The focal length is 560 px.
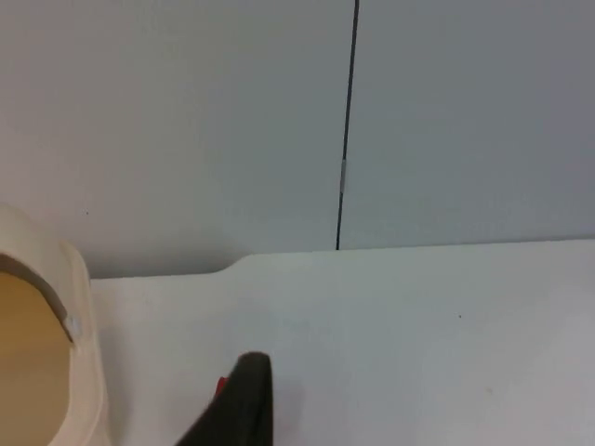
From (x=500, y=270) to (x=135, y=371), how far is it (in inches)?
17.68

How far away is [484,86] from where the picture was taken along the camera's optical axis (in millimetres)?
578

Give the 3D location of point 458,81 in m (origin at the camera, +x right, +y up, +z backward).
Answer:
(0.162, 0.158, -0.570)

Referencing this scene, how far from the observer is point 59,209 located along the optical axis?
25.48 inches

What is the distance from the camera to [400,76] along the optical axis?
560 mm

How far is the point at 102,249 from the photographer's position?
0.697 metres

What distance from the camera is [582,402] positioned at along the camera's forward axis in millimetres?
577

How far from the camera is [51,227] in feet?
2.178

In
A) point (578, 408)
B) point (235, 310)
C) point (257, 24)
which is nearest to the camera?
point (257, 24)

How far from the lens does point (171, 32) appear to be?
51.0 cm

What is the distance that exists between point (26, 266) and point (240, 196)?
0.286 metres

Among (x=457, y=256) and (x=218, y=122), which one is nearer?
(x=218, y=122)

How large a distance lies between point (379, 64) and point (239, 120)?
150mm

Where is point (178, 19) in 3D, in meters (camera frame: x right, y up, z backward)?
(-0.103, 0.194, -0.502)

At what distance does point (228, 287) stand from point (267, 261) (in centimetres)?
6.4

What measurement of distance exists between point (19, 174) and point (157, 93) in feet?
0.599

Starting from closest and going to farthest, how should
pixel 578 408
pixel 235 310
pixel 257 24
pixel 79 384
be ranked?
1. pixel 79 384
2. pixel 257 24
3. pixel 578 408
4. pixel 235 310

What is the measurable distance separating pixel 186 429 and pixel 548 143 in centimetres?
49.3

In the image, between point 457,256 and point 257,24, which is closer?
point 257,24

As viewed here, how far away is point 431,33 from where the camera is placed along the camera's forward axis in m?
0.531

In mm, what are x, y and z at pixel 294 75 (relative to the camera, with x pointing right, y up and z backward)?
(-2, 158, -548)

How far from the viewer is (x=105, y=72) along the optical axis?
0.533 meters
